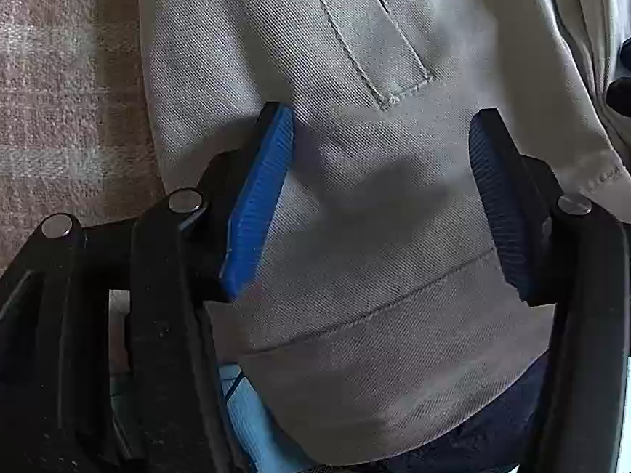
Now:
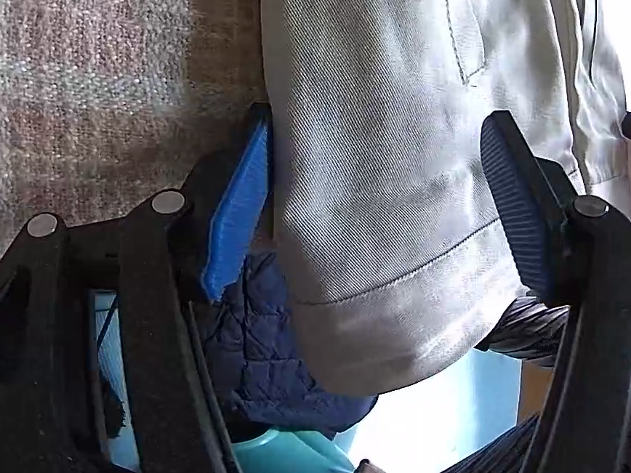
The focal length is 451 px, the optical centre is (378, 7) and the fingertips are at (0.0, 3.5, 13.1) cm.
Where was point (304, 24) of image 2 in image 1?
[169, 80]
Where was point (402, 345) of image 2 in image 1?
[356, 408]
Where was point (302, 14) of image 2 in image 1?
[166, 72]
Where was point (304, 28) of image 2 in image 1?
[170, 84]
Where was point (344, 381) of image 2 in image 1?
[314, 437]
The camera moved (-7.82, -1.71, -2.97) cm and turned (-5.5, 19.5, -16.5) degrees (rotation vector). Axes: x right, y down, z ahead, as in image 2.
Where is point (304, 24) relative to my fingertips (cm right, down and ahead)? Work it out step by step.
Same point in image 1: (169, 80)
Lens distortion: noticeable, but triangulation still works here
Corrected for the turn = (169, 80) rotated by (5.5, -19.5, 16.5) degrees = (-69, -55)
Parallax in x = -69 − 304 = -373 px
Pixels from centre = -69 − 378 = -447 px
Depth = (focal length × move right − pixels from centre × move ahead) ÷ parallax = (451 × (-7.82) − (-447) × (-2.97)) ÷ (-373) = (-3526.82 − 1327.59) ÷ (-373) = -4854.41 ÷ (-373) = 13.0 cm
Right of the camera = (x − centre x) × depth ÷ focal length = (304 − 378) × 13.0 ÷ 451 = -2.1 cm
Down from the camera = (y − centre y) × depth ÷ focal length = (24 − 7) × 13.0 ÷ 451 = 0.5 cm
From the fingertips = (right, down, depth) − fingertips = (-2.1, 0.5, 13.0) − (0.0, 3.5, 13.1) = (-2.1, -3.0, -0.1) cm
Is that point where the fingertips would close? no
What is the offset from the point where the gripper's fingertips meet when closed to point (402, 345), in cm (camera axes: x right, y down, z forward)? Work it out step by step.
Same point in image 1: (356, 408)
Lens distortion: too large to triangulate
Depth by eye ≈ 11.7 cm
Right of the camera ≈ 0.8 cm
Down from the camera ≈ 11.1 cm
From the fingertips = (right, down, depth) − fingertips = (0.8, 11.1, 11.7) − (0.0, 3.5, 13.1) = (0.8, 7.6, -1.4) cm
Is that point where the fingertips would close? no
